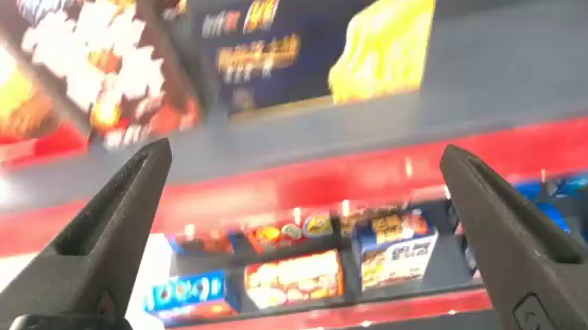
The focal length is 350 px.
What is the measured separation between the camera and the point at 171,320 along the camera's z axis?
0.539m

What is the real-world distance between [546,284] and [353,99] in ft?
0.749

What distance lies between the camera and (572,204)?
0.603 metres

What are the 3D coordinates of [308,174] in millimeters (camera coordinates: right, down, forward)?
(10, 7, 262)

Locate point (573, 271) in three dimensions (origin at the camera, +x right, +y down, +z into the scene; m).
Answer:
(0.060, 0.023, 0.077)

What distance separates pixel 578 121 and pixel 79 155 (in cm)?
39.1

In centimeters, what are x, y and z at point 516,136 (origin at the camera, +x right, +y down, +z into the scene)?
(15.7, -2.0, 25.5)

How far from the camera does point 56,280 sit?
0.068m

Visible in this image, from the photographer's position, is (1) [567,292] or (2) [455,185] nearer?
(1) [567,292]

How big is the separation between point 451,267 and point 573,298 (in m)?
0.566

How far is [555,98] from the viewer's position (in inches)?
10.37

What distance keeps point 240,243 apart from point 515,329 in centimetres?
58.1

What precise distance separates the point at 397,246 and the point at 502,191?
0.393m

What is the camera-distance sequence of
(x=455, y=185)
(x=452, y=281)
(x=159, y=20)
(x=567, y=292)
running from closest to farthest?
(x=567, y=292)
(x=455, y=185)
(x=159, y=20)
(x=452, y=281)

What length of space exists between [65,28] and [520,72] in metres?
0.331

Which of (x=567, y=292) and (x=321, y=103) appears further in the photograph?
(x=321, y=103)

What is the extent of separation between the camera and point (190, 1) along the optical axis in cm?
21.8

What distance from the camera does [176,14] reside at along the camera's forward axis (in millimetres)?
228

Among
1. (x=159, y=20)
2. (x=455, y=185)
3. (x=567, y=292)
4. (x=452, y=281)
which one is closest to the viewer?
(x=567, y=292)

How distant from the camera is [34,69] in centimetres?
23.6

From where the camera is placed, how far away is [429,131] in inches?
10.25

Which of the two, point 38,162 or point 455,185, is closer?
point 455,185

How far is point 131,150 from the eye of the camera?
11.61 inches
